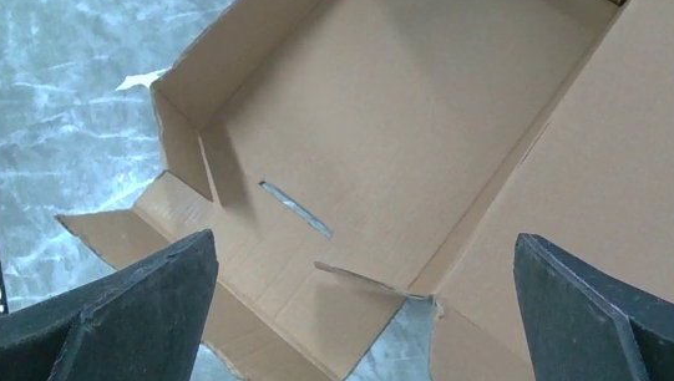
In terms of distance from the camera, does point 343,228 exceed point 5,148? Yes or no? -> no
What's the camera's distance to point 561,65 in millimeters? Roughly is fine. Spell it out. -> three hundred fifty-two millimetres
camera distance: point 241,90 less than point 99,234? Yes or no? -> no
